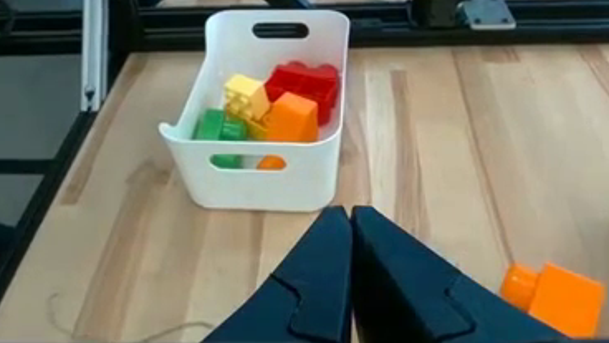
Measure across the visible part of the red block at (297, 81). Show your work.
Actual size ≈ 6.6 cm
Edge pixels: (275, 70), (335, 100)
Size in the image = √((335 - 275)² + (100 - 70)²) = 67 px
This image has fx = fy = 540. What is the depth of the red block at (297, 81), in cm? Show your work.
Distance = focal length · actual size / size in the image = 540 · 6.6 / 67 = 53.2 cm
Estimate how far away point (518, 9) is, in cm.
63.4
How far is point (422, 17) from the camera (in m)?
0.603
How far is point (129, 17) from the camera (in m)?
0.602
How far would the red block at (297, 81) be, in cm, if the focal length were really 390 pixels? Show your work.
Distance = focal length · actual size / size in the image = 390 · 6.6 / 67 = 38.4 cm
